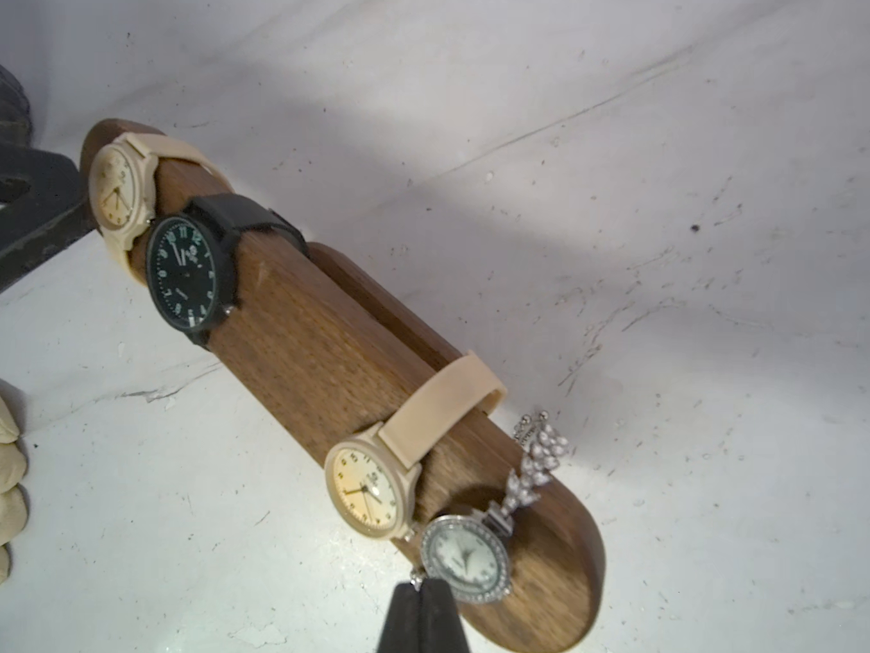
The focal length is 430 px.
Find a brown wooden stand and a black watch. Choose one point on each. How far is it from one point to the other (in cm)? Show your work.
Brown wooden stand: at (320, 342), depth ≈ 14.5 cm
Black watch: at (192, 246), depth ≈ 15.1 cm
Difference in the image plane ≈ 5.6 cm
Depth difference = 15.1 − 14.5 = 0.6 cm
Distance = √(difference in the image plane² + depth difference²) = √(5.6² + 0.6²) = 5.6 cm
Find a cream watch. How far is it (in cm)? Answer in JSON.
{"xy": [123, 165], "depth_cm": 16.2}
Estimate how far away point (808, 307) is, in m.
0.17
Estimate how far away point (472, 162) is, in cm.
21.5
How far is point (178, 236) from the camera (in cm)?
15.3
